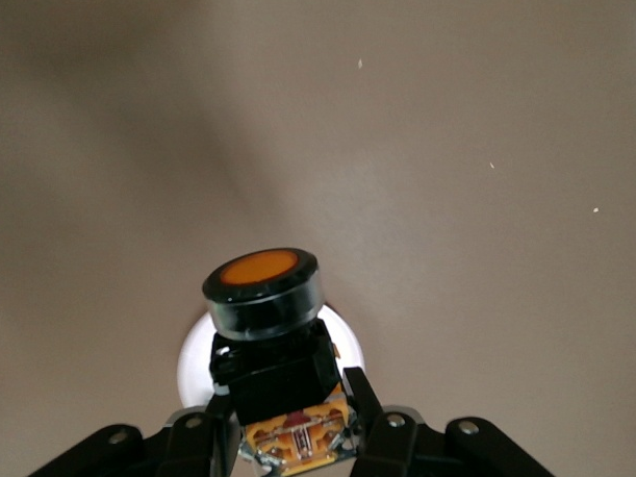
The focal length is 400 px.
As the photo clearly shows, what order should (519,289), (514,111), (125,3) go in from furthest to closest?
(519,289) > (514,111) > (125,3)

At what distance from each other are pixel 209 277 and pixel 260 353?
0.03 metres

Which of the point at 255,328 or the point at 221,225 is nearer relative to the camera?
the point at 255,328

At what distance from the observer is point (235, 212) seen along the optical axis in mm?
396

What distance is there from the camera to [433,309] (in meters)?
0.43

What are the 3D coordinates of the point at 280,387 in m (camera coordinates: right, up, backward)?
(-0.011, -0.045, -0.121)

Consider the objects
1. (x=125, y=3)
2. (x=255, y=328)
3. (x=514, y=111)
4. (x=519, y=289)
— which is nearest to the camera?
(x=255, y=328)

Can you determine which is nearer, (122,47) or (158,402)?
(122,47)

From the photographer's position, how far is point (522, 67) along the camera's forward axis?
395 mm

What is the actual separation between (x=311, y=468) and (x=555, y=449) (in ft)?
1.57

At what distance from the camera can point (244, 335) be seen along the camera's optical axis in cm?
12.0

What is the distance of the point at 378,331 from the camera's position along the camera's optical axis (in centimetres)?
42.8

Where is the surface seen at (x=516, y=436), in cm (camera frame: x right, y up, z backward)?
(23.2, -23.2, -46.3)

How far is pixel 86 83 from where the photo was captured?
36.6cm

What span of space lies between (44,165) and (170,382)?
244 mm

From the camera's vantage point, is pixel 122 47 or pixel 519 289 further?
pixel 519 289

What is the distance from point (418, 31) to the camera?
382mm

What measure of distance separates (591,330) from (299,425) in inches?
17.89

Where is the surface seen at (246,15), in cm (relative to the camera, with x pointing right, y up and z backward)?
(-6.6, 20.5, -36.8)

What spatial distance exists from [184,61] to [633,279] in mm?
524

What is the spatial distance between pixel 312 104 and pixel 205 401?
319 mm

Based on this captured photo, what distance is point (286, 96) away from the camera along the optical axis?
15.05 inches

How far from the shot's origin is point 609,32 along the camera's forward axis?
0.40 meters
